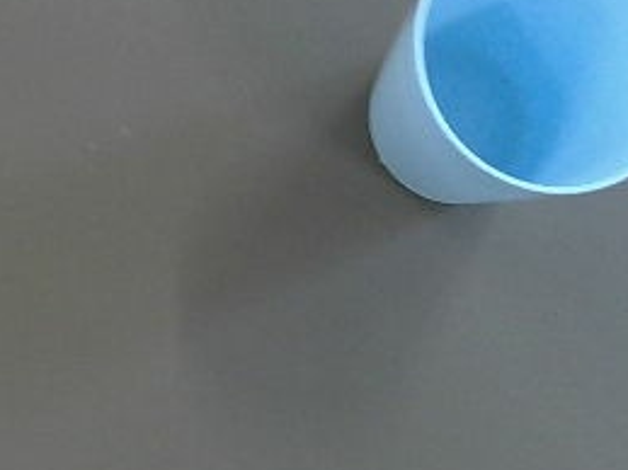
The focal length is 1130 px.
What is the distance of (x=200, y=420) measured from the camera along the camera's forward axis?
348 mm

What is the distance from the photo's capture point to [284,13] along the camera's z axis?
37.1 cm

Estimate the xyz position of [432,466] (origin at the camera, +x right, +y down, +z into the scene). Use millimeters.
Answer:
(38, 74, 362)

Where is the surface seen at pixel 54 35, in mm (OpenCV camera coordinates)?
(-82, -63, 353)

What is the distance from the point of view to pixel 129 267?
1.145ft

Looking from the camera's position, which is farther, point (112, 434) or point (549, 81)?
point (549, 81)

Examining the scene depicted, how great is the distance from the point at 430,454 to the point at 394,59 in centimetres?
12.5

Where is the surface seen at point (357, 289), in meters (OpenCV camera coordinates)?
(0.014, 0.018, 0.364)

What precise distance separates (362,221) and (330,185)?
1.6 centimetres

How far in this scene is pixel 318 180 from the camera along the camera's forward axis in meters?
0.366

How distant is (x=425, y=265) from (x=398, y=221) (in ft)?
0.055

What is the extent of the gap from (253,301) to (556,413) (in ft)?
0.349

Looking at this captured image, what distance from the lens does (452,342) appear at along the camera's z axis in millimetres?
369

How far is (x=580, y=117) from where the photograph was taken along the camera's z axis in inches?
14.00

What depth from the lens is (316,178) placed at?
36.6cm

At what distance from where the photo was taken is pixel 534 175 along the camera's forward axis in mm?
365

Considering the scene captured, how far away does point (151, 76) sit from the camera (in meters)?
0.359

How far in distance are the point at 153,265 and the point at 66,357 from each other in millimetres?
39

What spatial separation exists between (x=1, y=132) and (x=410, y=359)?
0.148 meters
